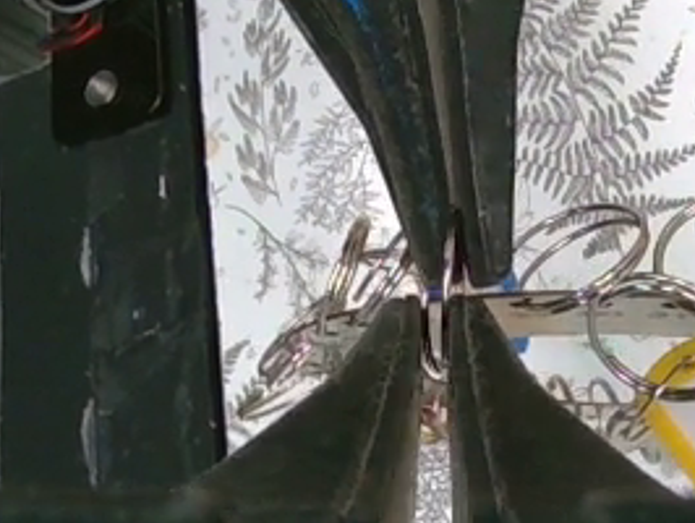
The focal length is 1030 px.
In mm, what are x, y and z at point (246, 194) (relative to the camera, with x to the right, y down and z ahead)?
(-47, -32, 492)

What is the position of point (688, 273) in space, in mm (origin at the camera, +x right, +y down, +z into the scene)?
(132, 5, 389)

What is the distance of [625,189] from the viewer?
1.342 ft

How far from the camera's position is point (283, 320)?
46.5 centimetres

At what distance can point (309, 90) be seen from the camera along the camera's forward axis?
19.31 inches

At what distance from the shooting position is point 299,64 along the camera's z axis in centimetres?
49.8

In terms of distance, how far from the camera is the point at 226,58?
51.9cm

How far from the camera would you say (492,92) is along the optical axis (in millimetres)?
135

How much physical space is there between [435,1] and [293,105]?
1.195 ft

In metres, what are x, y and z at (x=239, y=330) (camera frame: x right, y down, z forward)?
(-0.048, 0.030, 0.474)

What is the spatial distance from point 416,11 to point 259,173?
364mm

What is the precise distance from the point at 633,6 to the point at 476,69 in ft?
1.06

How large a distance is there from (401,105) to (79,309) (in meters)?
0.41

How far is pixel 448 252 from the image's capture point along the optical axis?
0.15 metres

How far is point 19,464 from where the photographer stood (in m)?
0.51

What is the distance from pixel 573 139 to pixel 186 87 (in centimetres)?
20.8

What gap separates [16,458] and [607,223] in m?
0.30

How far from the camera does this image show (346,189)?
46.8 cm
